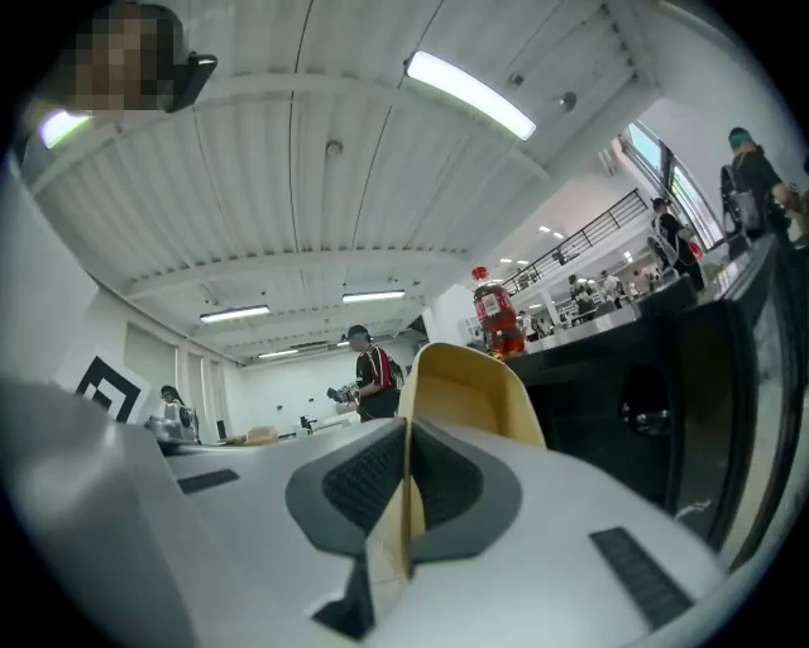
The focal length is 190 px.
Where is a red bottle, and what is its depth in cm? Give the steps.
Pixel: (496, 318)
Edge pixels: (477, 317), (511, 306)
Size in pixels = sqrt((511 - 477)^2 + (317 - 306)^2) = 36 px
Physical size ≈ 5.9 cm
Distance from the camera = focal length * physical size / size in pixels = 190 * 5.9 / 36 = 31.1 cm
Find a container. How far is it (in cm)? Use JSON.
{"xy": [474, 386], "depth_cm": 17.5}
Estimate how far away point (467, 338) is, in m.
4.97
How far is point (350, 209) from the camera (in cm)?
183.3
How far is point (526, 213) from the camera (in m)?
2.19
